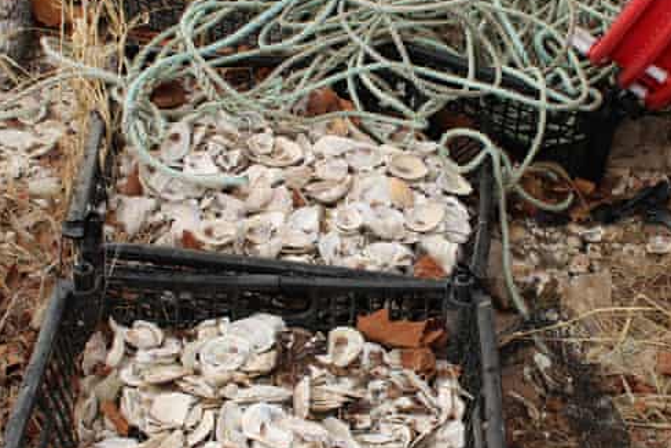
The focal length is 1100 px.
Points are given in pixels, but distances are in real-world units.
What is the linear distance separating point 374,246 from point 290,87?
65 cm

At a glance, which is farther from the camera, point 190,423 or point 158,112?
point 158,112

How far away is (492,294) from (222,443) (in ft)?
3.00

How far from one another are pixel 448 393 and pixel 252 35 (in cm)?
132

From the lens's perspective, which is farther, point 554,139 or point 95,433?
point 554,139

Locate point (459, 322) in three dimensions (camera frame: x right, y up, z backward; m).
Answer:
(0.26, -0.21, -2.29)

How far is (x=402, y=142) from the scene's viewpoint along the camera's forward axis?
2.84 m

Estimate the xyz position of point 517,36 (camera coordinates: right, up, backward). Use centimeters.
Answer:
(48, 50, -290)

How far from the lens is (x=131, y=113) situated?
107 inches

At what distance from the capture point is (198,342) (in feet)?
7.67

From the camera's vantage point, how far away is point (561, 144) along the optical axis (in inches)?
119

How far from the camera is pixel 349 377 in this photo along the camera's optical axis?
7.58ft

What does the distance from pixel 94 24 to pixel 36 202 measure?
19.1 inches

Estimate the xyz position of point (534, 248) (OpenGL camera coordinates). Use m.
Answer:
(0.54, -0.06, -2.95)

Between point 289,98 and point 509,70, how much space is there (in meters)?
0.57

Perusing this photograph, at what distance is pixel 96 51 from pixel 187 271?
30.7 inches

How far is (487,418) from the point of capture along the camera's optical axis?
202 cm

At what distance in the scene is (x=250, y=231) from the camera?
101 inches

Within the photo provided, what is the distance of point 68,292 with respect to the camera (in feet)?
7.48

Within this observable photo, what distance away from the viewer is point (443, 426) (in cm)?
221
